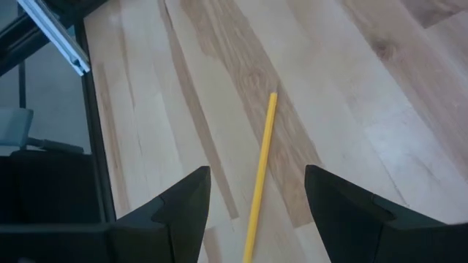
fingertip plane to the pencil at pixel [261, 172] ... 10.0 centimeters
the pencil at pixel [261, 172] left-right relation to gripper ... Right
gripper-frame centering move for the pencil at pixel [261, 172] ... Right 1.4 centimeters / down 5.6 centimeters
